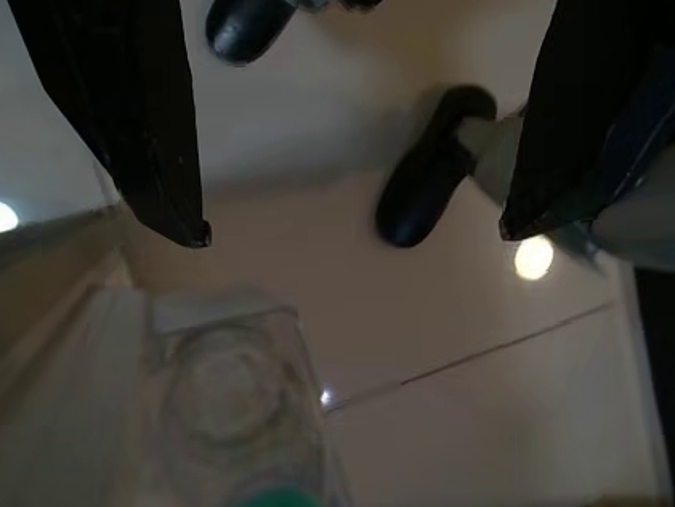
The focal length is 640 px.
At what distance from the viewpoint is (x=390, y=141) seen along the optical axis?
674 mm

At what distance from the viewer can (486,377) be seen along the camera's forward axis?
0.72 m

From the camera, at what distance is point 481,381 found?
72.1 centimetres

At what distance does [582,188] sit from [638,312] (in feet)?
2.48

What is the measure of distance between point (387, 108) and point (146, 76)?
0.60 m

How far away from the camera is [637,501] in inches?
31.16

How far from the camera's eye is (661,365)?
77.7 centimetres

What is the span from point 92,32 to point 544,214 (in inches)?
2.73

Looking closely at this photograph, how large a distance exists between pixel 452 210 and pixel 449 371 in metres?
0.18

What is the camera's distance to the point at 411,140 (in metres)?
0.68

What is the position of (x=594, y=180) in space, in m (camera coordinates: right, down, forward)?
(0.034, -0.009, 0.087)

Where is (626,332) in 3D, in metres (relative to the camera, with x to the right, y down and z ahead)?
(0.343, 0.096, 0.766)

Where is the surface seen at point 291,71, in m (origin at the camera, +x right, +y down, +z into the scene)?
(-0.044, -0.171, 0.616)

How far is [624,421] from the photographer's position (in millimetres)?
770

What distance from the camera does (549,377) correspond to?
74.2 centimetres

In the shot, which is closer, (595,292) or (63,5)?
(63,5)

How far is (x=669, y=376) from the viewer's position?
78.2 cm

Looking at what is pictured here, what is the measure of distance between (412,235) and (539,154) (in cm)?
57.6

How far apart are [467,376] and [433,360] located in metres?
0.04
